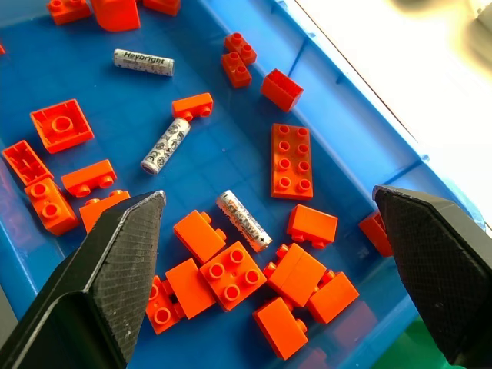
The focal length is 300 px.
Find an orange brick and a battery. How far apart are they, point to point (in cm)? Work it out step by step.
Orange brick: at (233, 274), depth: about 17.1 cm
Battery: at (234, 211), depth: about 19.0 cm
Offset across the image: about 3.4 cm
Depth offset = 19.0 - 17.1 = 1.9 cm
Distance = sqrt(offset across the image^2 + depth offset^2) = sqrt(3.4^2 + 1.9^2) = 3.9 cm
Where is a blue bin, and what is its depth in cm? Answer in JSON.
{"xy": [51, 64], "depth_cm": 22.6}
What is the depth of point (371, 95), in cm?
19.6
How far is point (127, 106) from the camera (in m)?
0.222
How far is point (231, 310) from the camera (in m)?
0.178
